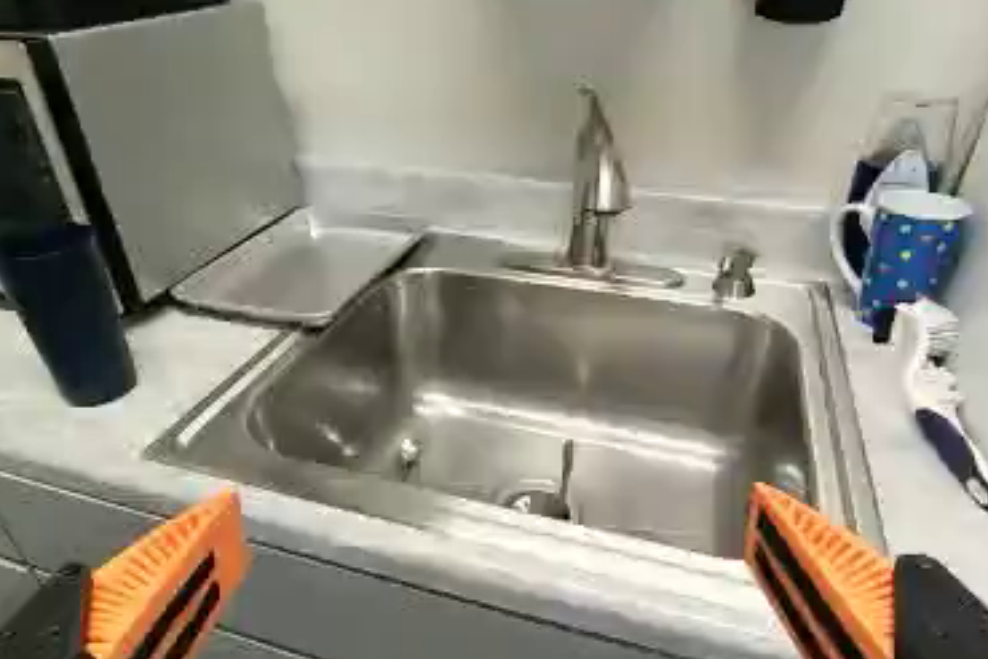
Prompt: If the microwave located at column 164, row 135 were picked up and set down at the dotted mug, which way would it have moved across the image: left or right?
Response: Right

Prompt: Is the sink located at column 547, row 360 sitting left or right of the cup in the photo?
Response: Right

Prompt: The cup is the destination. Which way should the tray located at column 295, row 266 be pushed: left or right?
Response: Left

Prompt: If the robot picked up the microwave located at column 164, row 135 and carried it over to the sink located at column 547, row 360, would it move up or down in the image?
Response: Down

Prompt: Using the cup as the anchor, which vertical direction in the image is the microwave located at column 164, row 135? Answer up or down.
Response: Up

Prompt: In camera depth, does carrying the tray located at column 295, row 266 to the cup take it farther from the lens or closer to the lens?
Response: Closer

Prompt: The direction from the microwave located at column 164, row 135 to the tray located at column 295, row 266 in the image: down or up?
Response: Down

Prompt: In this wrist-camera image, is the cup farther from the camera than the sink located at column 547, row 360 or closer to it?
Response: Closer

